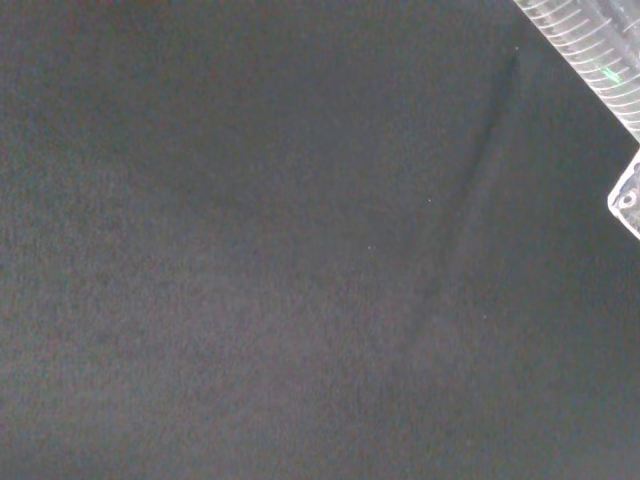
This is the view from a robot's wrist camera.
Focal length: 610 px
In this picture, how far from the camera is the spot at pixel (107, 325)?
28.1 cm
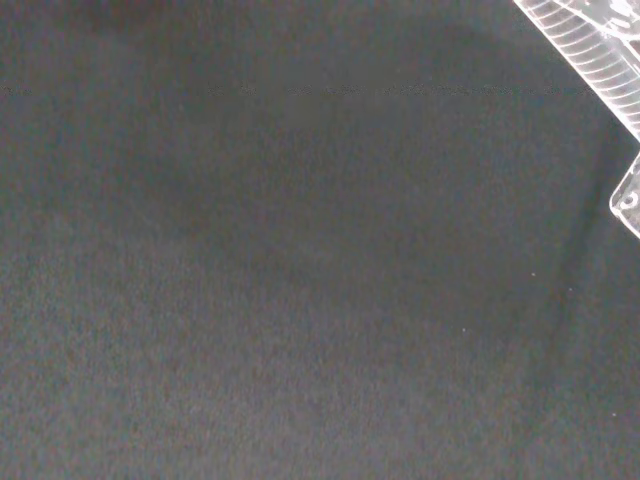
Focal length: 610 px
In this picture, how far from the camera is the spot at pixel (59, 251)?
25.5 cm
